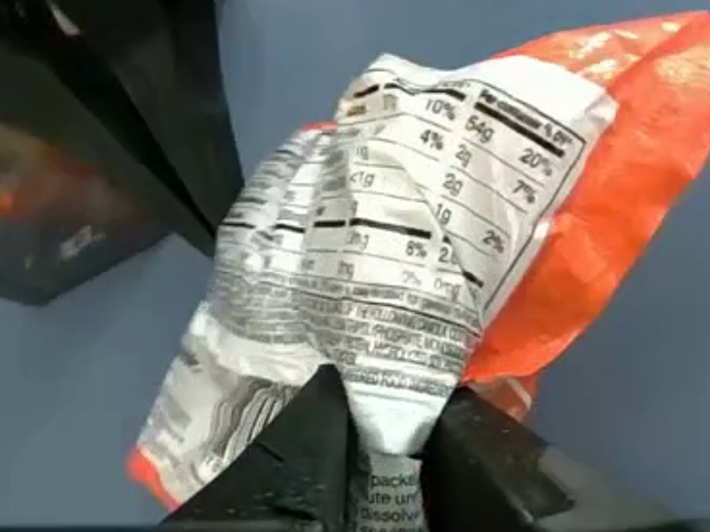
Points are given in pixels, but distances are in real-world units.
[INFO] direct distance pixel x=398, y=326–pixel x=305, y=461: 2.8 cm
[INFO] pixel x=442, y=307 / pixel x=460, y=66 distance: 13.4 cm
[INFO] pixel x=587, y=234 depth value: 9.9 cm
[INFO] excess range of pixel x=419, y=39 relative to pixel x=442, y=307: 13.4 cm
